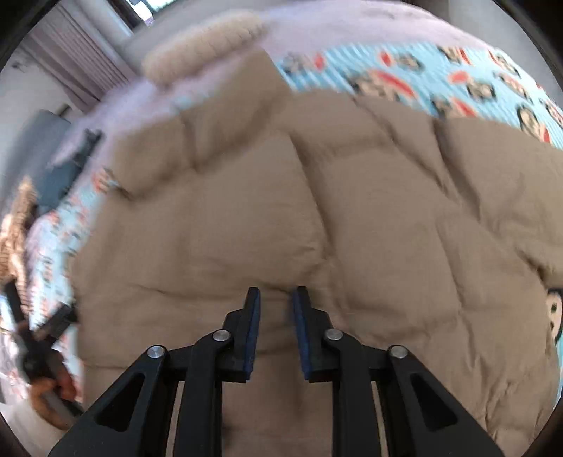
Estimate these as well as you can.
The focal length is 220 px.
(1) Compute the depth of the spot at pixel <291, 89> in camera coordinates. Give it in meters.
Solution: 0.168 m
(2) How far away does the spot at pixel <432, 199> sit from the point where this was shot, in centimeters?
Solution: 11.1 cm
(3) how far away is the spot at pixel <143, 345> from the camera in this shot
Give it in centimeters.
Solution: 13.7 cm
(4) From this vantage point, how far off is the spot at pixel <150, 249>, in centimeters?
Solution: 16.8 cm
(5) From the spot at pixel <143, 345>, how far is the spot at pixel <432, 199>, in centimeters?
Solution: 24.0 cm
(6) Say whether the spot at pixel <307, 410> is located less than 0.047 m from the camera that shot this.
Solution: no
